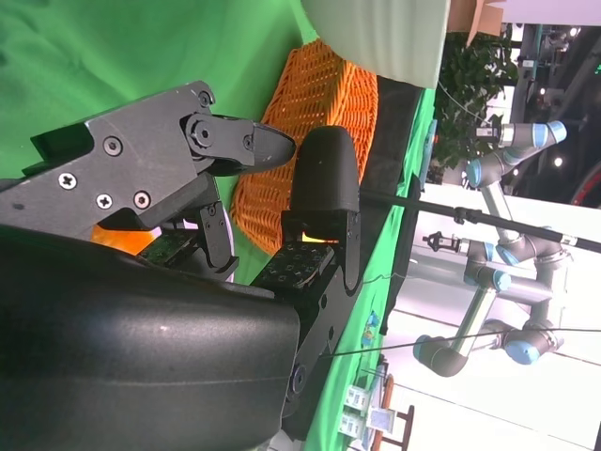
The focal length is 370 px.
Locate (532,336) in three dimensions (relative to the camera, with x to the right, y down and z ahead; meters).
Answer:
(0.950, 0.469, 1.505)

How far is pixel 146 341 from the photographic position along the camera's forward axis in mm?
66

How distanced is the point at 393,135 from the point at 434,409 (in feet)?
4.94

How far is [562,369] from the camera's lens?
1.71 metres

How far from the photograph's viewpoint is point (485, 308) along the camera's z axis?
1378 millimetres

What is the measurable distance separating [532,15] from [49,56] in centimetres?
296.8

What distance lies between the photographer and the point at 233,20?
12.09 inches

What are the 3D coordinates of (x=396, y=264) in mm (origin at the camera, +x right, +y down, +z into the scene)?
(320, 139, 1269)

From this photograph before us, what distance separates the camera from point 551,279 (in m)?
1.58

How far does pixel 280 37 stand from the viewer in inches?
15.40

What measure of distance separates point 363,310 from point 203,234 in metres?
0.79

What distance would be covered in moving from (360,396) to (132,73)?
2.816 ft

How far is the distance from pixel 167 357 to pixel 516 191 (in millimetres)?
6027

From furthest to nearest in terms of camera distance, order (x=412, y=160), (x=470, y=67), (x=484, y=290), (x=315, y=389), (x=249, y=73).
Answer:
(x=470, y=67), (x=484, y=290), (x=412, y=160), (x=315, y=389), (x=249, y=73)

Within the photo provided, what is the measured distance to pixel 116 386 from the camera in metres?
0.06

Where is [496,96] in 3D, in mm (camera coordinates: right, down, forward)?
(2291, -1532, 4327)

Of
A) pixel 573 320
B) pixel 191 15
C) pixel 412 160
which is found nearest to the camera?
pixel 191 15

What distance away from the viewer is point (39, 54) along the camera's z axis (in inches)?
6.44

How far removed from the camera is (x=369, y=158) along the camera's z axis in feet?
3.28

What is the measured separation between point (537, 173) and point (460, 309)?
4223 mm

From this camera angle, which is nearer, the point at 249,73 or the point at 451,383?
the point at 249,73

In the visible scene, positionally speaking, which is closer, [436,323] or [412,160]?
[412,160]

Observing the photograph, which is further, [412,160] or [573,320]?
[573,320]
